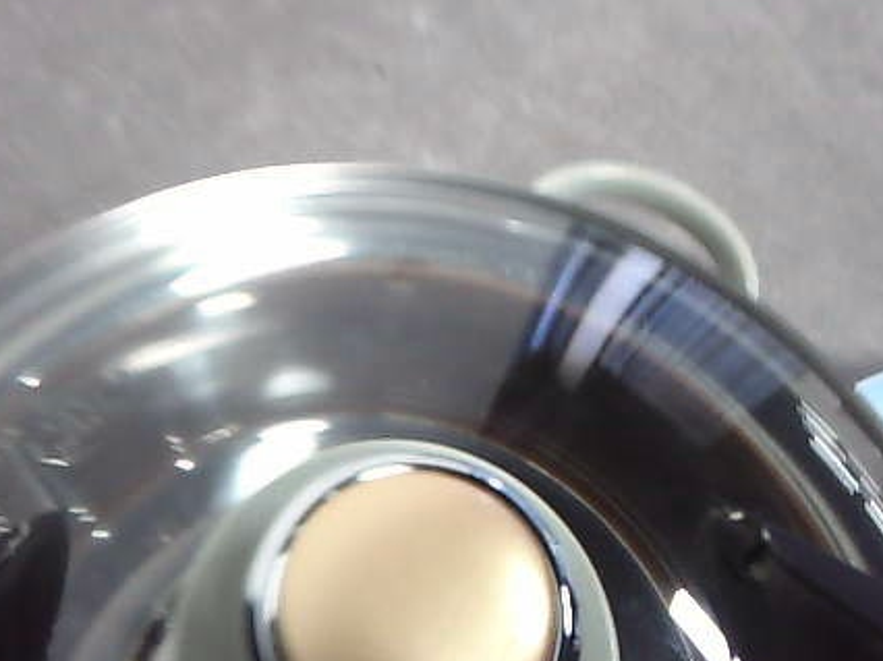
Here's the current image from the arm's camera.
The lateral offset of the round knob from the gripper fingertips is 4 millimeters right.
The left/right gap between the gripper fingers and the lid @ column 237, row 326 measures 38 millimeters left.
Along the gripper's pointing direction, the lid @ column 237, row 326 lies ahead of the fingertips by 106 millimeters.
